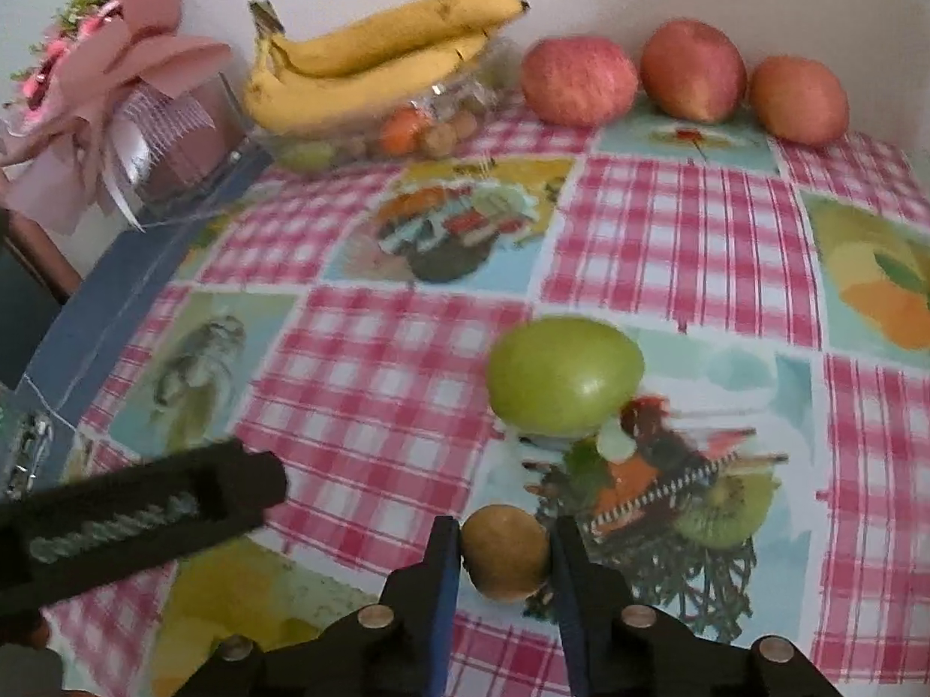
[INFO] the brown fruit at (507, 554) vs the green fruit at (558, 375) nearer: The brown fruit
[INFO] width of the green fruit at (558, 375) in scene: 4.8 cm
